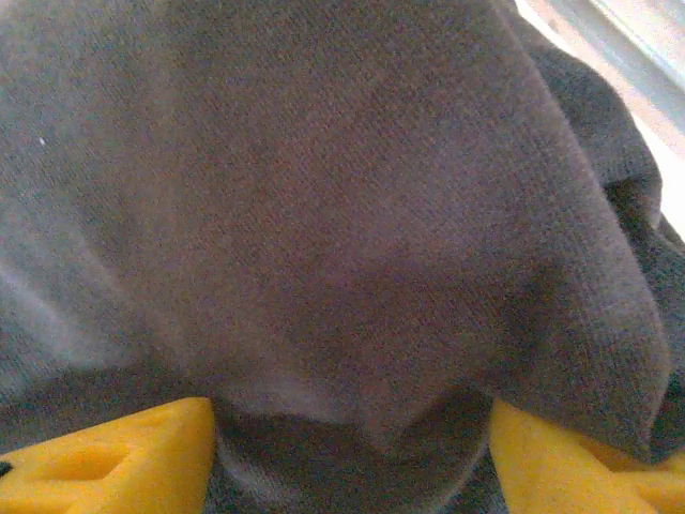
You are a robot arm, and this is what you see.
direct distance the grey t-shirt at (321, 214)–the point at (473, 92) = 3.3 centimeters
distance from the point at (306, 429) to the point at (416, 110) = 7.1 centimeters
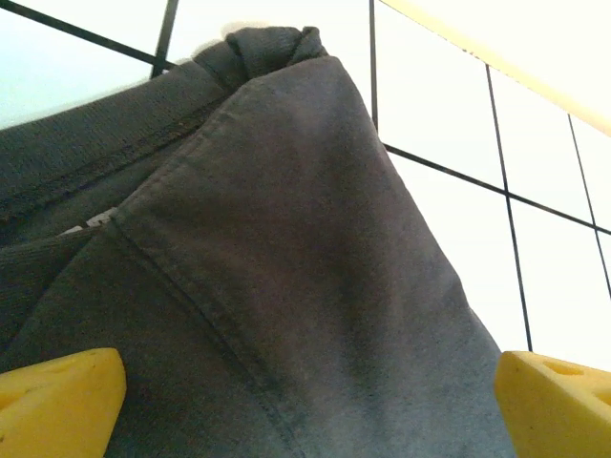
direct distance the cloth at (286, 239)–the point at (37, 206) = 7.2 centimeters
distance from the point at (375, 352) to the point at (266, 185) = 6.8 centimeters
